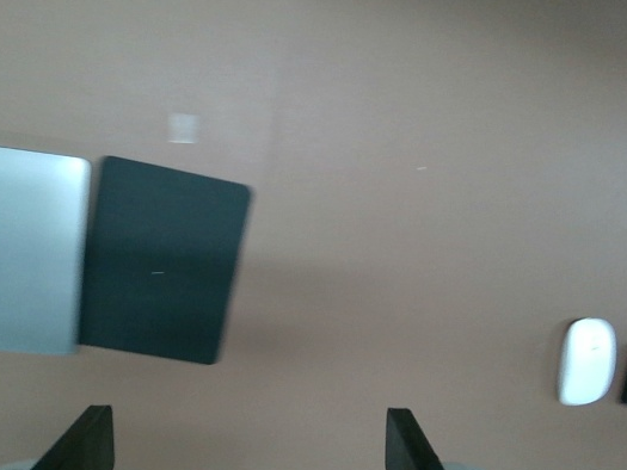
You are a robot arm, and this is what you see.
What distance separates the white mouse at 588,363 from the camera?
Looks like 564 millimetres.

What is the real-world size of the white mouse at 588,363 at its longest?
Probably 109 millimetres.

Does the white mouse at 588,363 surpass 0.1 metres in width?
no

